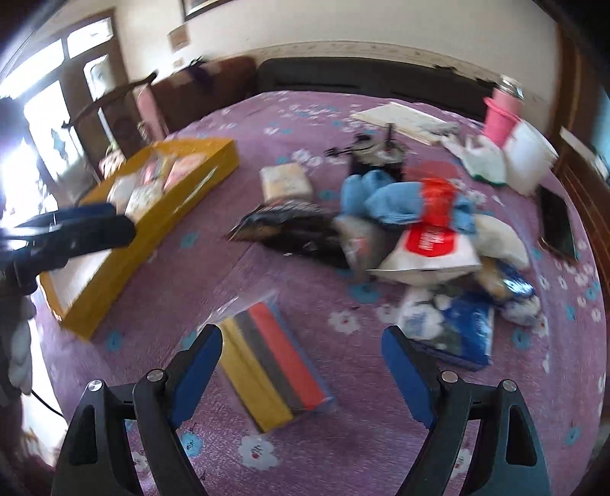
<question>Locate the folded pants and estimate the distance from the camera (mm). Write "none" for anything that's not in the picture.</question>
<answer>none</answer>
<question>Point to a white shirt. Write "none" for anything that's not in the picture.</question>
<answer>none</answer>
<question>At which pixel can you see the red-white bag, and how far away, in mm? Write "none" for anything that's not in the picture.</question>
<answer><430, 248>, 144 mm</answer>
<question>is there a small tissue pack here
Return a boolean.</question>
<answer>true</answer>
